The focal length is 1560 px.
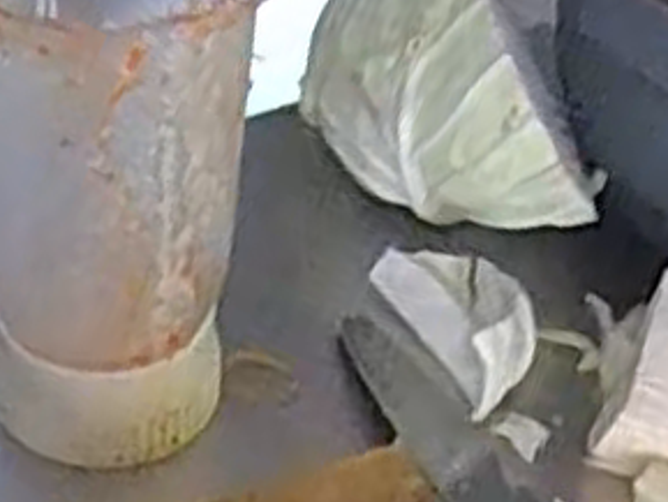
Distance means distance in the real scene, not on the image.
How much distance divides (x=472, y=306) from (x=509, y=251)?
0.160ft

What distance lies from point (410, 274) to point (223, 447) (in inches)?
5.52

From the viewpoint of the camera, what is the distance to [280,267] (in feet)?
2.511

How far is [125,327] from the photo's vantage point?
2.015 ft

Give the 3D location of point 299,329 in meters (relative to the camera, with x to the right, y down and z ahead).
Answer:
(-0.017, 0.037, 0.744)

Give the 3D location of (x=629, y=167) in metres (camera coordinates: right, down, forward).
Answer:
(0.138, -0.040, 0.751)

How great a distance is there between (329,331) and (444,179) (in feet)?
0.295

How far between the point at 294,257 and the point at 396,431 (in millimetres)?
126

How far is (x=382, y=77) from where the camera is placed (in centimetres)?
75.0

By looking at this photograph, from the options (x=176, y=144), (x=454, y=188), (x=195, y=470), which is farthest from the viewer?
(x=454, y=188)

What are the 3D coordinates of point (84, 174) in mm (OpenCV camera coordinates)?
(-90, -27, 555)

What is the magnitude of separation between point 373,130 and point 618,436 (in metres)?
0.186

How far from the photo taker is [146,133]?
55.3cm

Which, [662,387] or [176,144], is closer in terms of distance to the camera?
[176,144]

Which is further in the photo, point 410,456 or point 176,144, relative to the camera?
point 410,456

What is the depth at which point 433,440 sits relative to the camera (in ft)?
2.240

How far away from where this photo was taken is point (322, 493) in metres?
0.642

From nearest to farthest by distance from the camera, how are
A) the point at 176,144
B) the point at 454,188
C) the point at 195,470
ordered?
the point at 176,144, the point at 195,470, the point at 454,188

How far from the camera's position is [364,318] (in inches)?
29.40

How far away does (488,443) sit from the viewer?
27.22 inches

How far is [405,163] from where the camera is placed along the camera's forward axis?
747 millimetres

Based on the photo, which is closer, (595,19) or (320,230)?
(595,19)

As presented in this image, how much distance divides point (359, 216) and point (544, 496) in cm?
18.4
